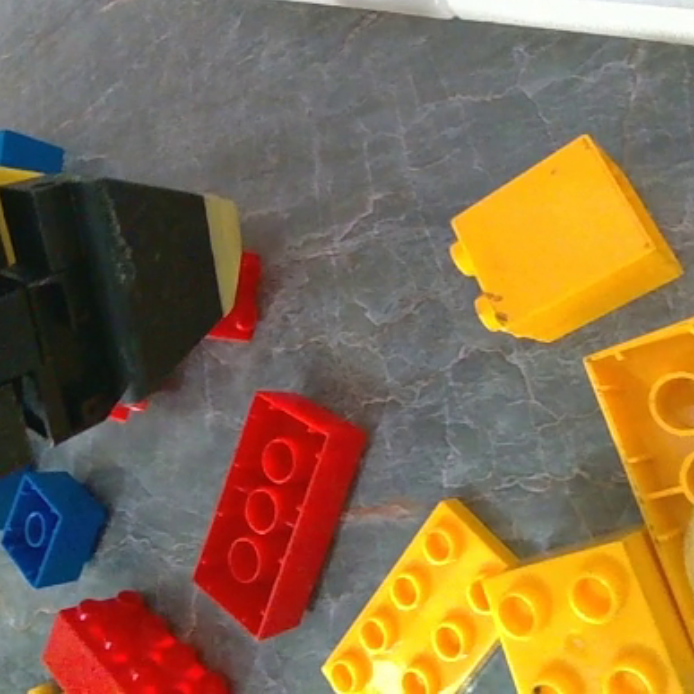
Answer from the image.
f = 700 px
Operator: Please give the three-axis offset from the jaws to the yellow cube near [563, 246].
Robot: right 5.1 cm, up 0.6 cm and forward 7.4 cm
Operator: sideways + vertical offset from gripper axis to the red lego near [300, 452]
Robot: left 1.0 cm and down 6.8 cm
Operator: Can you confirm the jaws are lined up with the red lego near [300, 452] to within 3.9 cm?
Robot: no
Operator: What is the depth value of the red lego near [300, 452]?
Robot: 20.5 cm
